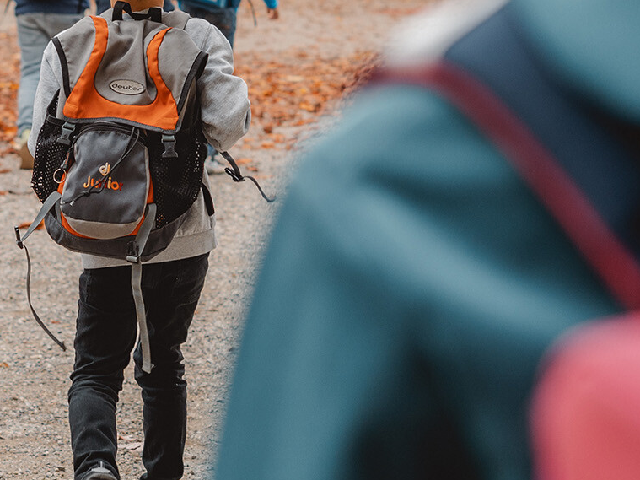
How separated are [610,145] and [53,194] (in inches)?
121

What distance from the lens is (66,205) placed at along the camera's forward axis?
347 centimetres

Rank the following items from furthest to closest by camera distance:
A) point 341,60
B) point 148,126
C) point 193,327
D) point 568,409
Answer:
point 341,60 > point 193,327 > point 148,126 > point 568,409

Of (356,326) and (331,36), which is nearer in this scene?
(356,326)

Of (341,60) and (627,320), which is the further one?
(341,60)

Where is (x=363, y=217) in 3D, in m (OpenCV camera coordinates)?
(0.02, -0.01, 0.70)

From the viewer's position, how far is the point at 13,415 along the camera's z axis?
189 inches

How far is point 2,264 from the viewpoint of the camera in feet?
21.7

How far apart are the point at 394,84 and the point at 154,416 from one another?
3236 mm

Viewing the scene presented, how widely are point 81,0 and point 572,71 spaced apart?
7.65 meters

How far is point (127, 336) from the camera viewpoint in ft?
12.5

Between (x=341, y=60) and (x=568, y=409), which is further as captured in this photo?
(x=341, y=60)

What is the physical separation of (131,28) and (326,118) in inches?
92.6

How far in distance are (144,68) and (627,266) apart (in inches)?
117

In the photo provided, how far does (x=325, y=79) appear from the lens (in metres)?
12.8

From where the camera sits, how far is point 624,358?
0.63 meters

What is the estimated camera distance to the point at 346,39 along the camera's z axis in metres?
16.2

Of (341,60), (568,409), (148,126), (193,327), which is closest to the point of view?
(568,409)

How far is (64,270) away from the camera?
650 cm

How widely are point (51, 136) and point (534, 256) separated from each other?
9.75ft

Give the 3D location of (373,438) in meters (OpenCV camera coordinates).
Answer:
(0.03, 0.10, 0.73)

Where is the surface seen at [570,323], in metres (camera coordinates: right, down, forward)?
(0.11, 0.04, 0.67)

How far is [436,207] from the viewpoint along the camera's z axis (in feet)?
2.28
